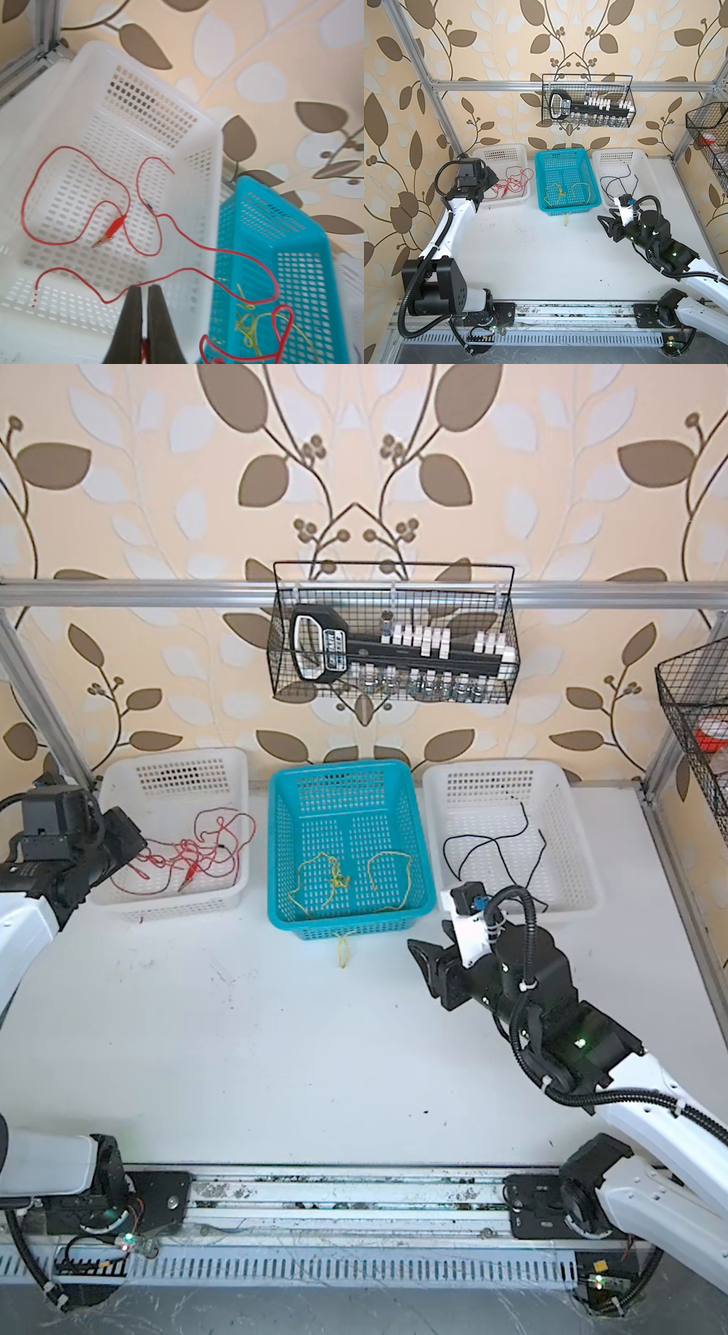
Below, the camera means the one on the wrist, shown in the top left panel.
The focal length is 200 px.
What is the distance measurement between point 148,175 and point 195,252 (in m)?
0.161

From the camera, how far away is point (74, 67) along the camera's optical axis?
0.806 ft

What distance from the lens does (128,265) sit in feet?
1.005

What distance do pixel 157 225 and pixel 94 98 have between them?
0.776 feet

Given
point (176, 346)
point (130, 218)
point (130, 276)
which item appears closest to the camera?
point (176, 346)

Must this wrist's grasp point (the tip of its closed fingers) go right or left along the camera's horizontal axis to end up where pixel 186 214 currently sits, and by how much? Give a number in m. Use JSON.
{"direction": "right", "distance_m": 0.022}

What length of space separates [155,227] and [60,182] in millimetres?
172

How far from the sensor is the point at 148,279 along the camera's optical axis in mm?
317

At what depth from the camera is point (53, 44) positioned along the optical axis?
14.64 inches

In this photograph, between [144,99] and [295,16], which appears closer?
[295,16]

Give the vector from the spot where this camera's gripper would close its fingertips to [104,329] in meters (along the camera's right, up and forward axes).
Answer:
(-0.060, -0.087, 0.101)

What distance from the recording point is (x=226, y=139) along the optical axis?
466 millimetres

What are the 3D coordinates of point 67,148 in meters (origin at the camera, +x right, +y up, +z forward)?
(-0.182, 0.049, 0.295)

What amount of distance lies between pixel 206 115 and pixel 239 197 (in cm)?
14.7

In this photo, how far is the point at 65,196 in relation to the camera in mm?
281

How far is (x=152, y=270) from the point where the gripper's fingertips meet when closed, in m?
0.246

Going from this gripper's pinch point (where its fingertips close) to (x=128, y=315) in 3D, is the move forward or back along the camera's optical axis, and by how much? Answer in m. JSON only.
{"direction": "back", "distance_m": 0.021}

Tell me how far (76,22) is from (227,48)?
0.912 feet

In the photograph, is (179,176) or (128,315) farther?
(179,176)

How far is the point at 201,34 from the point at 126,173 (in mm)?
242

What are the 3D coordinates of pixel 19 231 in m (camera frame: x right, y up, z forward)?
(-0.198, -0.057, 0.215)

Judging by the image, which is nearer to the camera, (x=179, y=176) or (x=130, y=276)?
(x=130, y=276)

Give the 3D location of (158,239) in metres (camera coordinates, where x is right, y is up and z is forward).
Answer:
(-0.043, -0.092, 0.347)

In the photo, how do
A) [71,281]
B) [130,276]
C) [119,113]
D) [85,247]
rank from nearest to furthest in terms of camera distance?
[71,281], [85,247], [130,276], [119,113]

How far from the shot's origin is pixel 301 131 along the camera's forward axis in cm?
41.1

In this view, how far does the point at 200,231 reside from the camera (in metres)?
0.302

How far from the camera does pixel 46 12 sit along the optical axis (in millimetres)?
323
